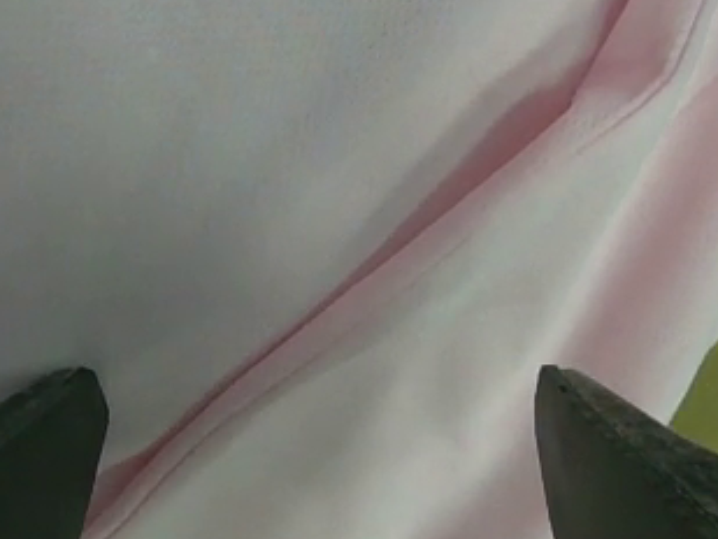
[request] Camera distance of point <80, 235>? I need it in cm. Roughly is fine.
[reply] 14
[request] What's the distance between point <551, 498> and point <644, 63>? I need it in cm. Roughly is fine.
[reply] 9
[request] If I drew a straight line from point <484, 333> to point <33, 331>, how long would it be? I need it in cm. Roughly is fine.
[reply] 9
